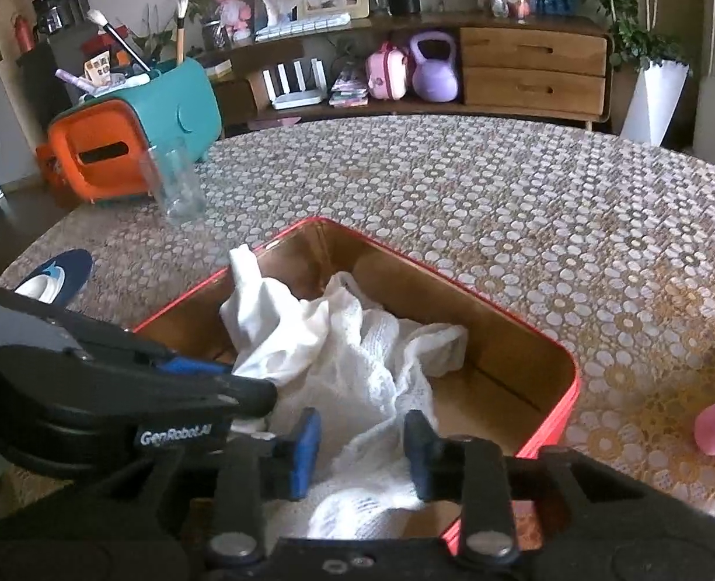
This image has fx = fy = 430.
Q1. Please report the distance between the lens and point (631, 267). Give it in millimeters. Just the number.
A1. 271

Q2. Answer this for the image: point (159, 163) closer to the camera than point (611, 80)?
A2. yes

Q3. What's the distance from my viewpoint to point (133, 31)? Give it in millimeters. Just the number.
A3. 1830

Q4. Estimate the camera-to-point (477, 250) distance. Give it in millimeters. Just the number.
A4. 311

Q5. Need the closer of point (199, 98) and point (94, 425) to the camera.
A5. point (94, 425)

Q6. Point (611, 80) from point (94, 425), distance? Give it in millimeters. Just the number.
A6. 1608

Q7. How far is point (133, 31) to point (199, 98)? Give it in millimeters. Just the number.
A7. 2087

